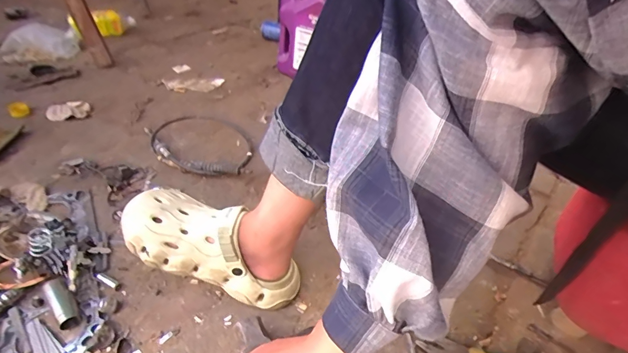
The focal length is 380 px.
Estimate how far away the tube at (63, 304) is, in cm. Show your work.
Edges: (51, 279), (73, 327)
Physical span ≈ 7.1 cm
Apparent span = √((73 − 51)² + (327 − 279)²) = 53 px
Depth = focal length × physical span ÷ apparent span = 380 × 7.1 ÷ 53 = 50.9 cm
